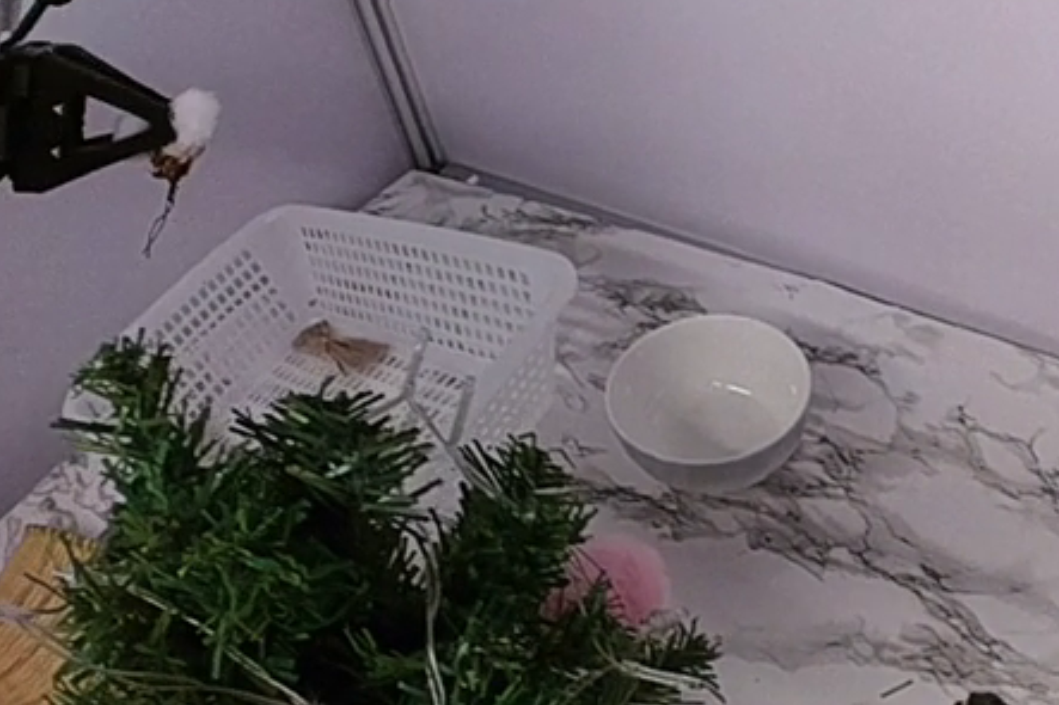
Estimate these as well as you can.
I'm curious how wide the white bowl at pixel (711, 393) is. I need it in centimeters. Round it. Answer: 11 cm
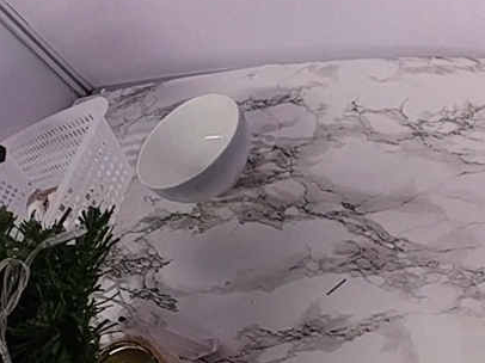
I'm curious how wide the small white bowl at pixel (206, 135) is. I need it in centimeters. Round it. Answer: 11 cm
